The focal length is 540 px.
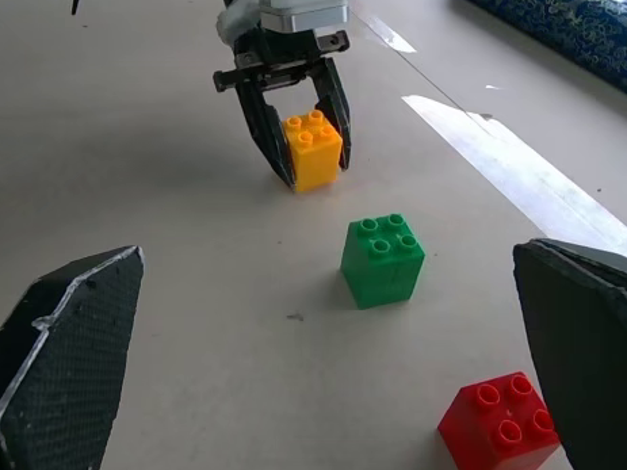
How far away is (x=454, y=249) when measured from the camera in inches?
13.16

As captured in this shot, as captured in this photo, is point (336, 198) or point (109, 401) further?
point (336, 198)

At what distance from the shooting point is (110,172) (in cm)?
34.4

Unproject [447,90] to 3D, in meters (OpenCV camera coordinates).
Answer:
(0.119, -0.129, 0.474)

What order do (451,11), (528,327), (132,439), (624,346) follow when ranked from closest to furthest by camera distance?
(624,346), (528,327), (132,439), (451,11)

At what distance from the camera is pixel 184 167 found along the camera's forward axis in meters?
0.36

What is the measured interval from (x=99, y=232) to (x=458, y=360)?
0.21 meters

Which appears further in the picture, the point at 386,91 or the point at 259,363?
the point at 386,91

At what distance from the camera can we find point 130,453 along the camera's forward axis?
0.23m

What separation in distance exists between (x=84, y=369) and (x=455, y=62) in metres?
0.50

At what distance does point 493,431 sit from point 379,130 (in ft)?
0.84

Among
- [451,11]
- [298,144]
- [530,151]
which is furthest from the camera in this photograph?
[451,11]

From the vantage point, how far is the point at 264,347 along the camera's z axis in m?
0.27

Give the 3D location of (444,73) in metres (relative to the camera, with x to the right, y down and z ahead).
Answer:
(0.122, -0.150, 0.494)

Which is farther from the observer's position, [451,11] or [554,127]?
[451,11]

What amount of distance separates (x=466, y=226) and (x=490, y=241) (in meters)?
0.02

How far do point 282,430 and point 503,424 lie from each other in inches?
3.67

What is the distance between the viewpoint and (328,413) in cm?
25.1

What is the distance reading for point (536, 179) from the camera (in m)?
0.40

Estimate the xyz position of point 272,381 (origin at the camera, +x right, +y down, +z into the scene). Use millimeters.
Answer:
(-20, 70, 260)

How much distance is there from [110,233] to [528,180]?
291mm

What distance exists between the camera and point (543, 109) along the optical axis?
0.47 metres

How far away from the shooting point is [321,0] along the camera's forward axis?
0.955ft
